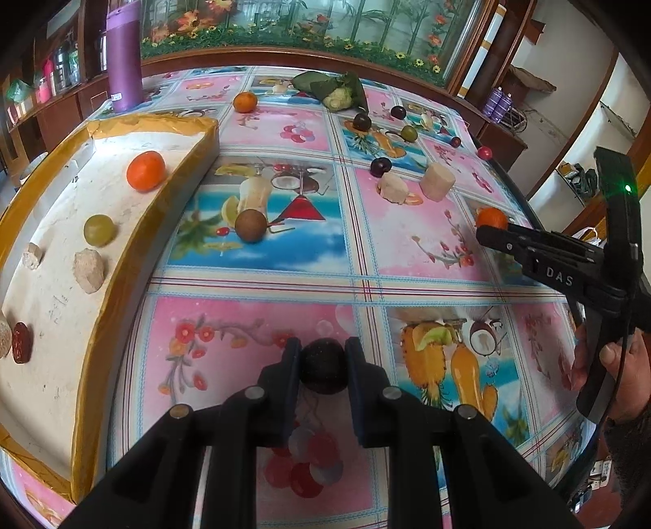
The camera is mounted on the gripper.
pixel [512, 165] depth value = 1.14 m
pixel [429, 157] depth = 0.30 m
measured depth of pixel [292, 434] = 0.11 m
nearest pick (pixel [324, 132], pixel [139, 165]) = pixel [139, 165]
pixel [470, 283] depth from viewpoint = 0.19 m
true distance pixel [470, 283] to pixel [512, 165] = 1.64 m
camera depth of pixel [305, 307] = 0.15 m
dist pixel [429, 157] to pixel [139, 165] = 0.35 m
